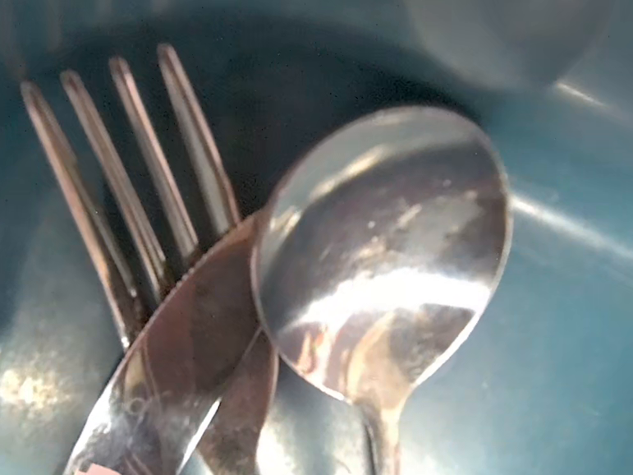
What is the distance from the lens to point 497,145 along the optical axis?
76 millimetres

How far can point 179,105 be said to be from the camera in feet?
0.235

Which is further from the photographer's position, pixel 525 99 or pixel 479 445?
pixel 479 445

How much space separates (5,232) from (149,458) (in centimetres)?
3.8

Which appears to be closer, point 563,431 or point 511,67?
point 511,67

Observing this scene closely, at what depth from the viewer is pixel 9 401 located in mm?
82

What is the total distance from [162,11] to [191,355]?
4.3 centimetres

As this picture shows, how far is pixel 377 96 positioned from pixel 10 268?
0.056 meters

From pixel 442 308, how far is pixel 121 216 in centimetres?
4.6

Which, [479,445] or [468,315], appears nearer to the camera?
[468,315]

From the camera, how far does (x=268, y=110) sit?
0.075 meters

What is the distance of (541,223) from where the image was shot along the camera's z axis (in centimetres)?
8.7

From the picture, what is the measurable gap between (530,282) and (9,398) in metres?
0.084

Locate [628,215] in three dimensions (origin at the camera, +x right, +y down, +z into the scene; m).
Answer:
(0.047, -0.003, 0.088)

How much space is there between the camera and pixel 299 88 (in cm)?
7.5

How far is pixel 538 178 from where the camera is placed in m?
0.084

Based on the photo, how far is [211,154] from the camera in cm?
7.4

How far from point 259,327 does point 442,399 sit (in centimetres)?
3.6

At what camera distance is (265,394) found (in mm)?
84

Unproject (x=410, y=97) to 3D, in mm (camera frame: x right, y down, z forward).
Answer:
(12, -17, 76)

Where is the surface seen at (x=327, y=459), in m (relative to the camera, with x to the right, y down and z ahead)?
(0.001, 0.037, 0.095)
